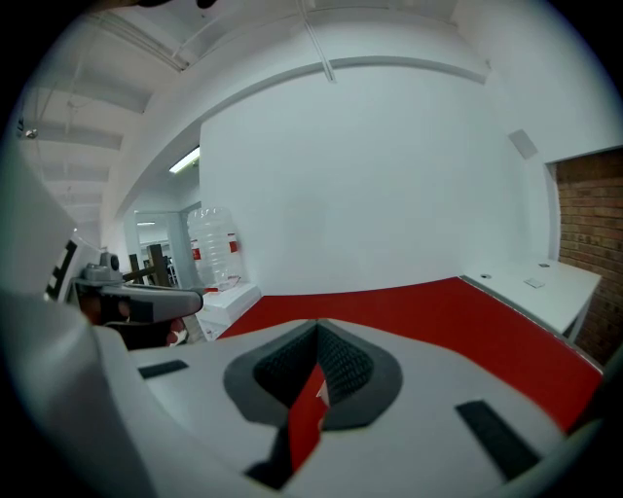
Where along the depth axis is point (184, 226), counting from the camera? 124.5 inches
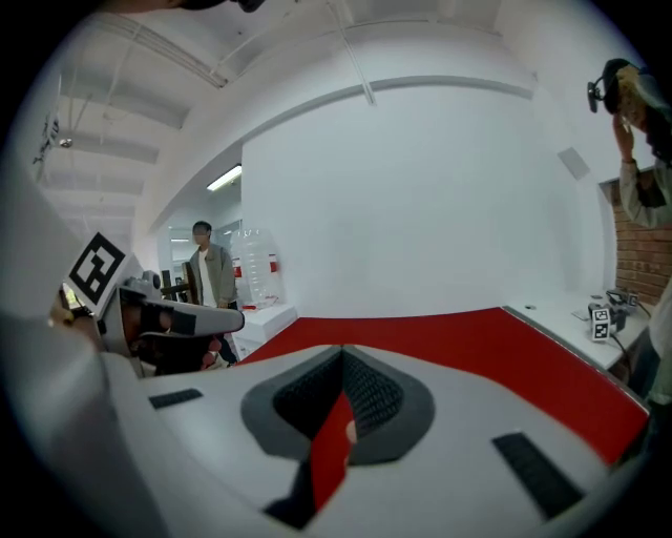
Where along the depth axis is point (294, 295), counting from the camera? 37.7 inches
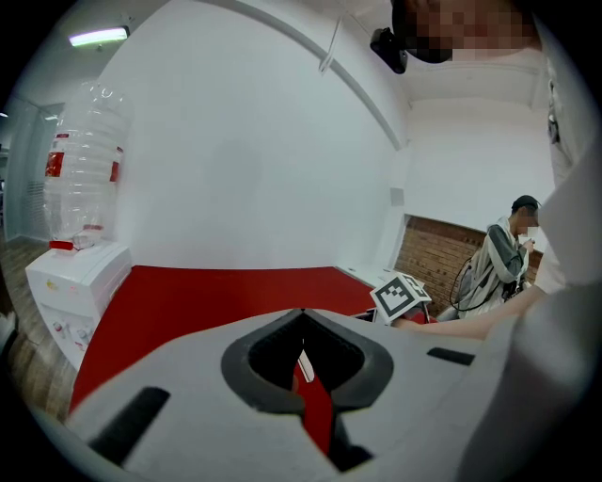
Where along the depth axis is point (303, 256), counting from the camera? 34.2 inches
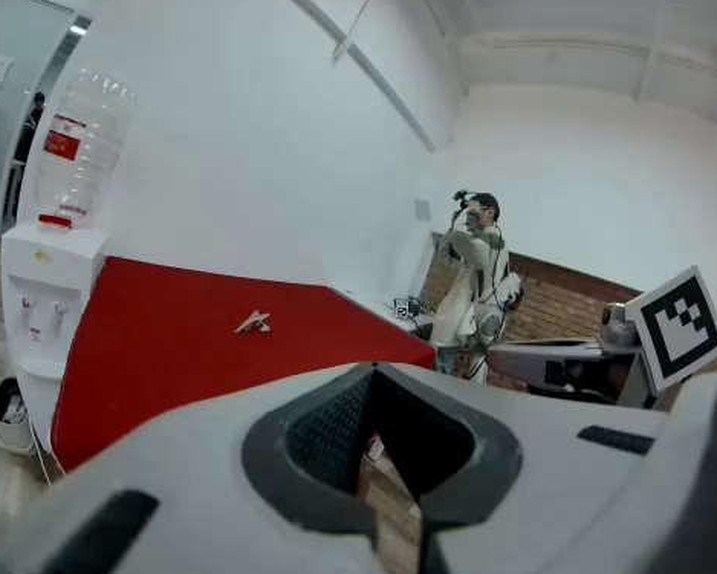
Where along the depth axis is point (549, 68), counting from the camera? 45.2 inches
